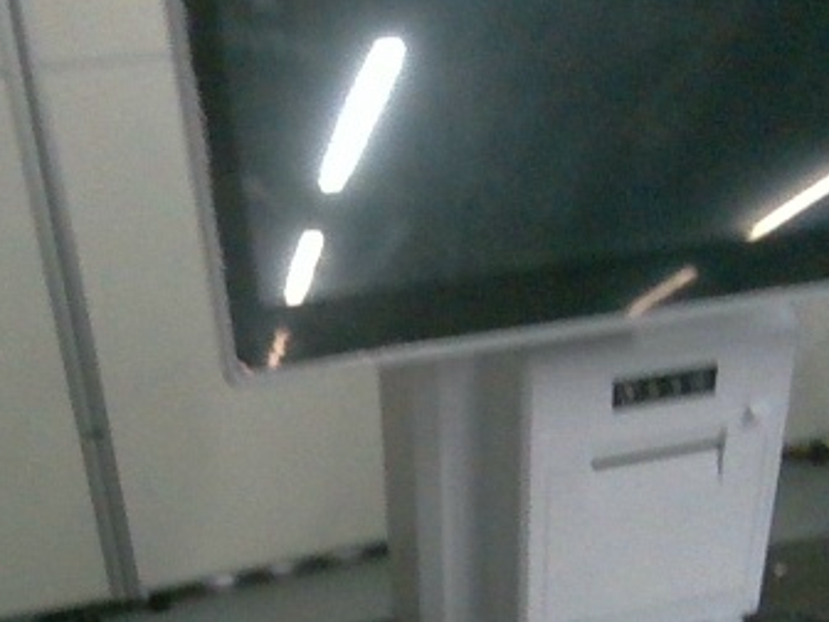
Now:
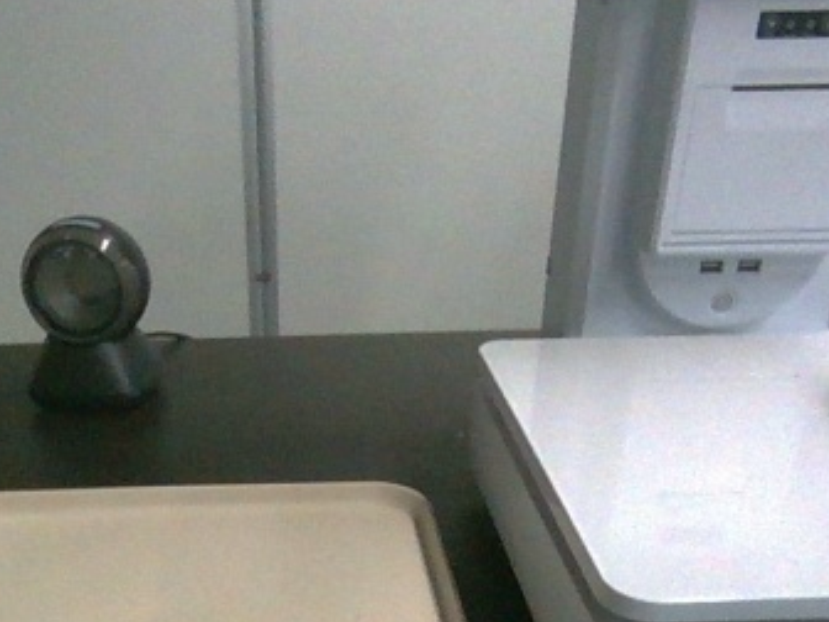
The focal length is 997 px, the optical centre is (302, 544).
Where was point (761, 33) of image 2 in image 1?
[618, 403]
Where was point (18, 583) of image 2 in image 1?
out of view
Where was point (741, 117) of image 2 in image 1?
[607, 494]
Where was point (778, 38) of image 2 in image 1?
[639, 405]
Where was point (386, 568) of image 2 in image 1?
out of view
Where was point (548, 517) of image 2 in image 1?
out of view
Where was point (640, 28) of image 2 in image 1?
[462, 394]
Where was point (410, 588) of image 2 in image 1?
out of view
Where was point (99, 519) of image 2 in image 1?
out of view
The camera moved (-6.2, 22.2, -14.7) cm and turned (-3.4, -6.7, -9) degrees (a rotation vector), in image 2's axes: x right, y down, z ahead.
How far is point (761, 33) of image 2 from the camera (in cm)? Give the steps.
Same point in image 1: (618, 403)
Lens distortion: small
Without the rotation = (618, 403) rotated by (3.4, 6.7, 9) degrees = (779, 398)
Disparity in y = 398 - 33 = 365 px
Pixels from centre = 398 - 544 = -146 px
Depth = (focal length * move down - pixels from centre * move ahead) / disparity = (997 * 22.2 - (-146) * (-14.7)) / 365 = (22133.4 - 2146.2) / 365 = 19987.2 / 365 = 54.8 cm
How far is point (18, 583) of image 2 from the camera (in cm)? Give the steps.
Same point in image 1: out of view, so can't triangulate
Estimated depth ≈ 52.8 cm
